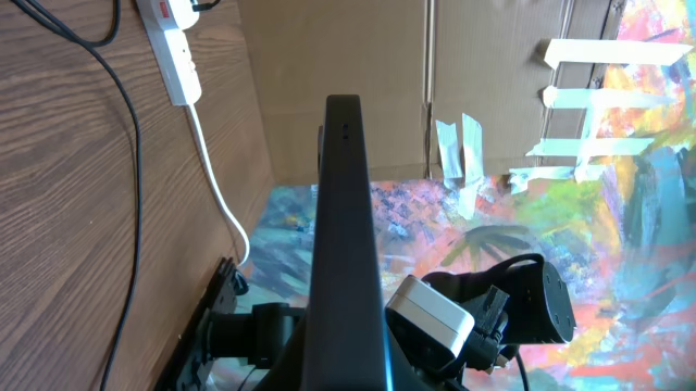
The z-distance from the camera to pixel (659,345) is 131.0 cm.
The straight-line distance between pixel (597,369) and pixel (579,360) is 10.2 cm.
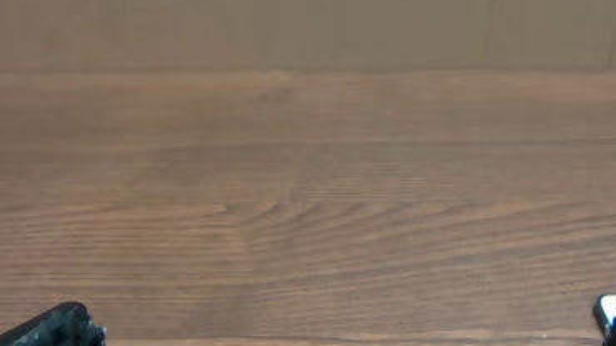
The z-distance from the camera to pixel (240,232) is 38.4 cm.
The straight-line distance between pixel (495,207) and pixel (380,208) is 8.5 cm.
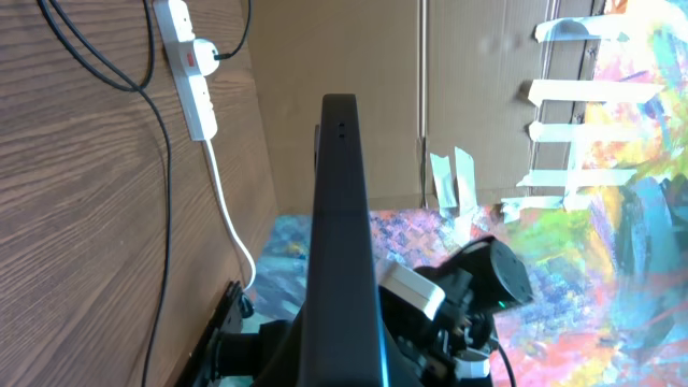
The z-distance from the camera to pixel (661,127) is 94.2 cm.
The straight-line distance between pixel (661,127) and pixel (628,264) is 45.1 cm.
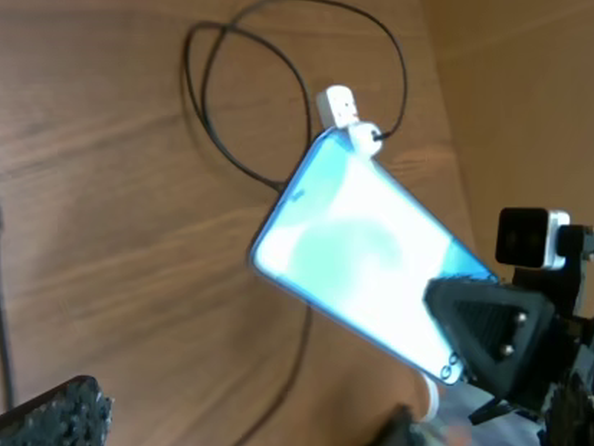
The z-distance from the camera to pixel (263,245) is 20.1 cm.
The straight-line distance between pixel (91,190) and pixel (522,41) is 77.4 cm.
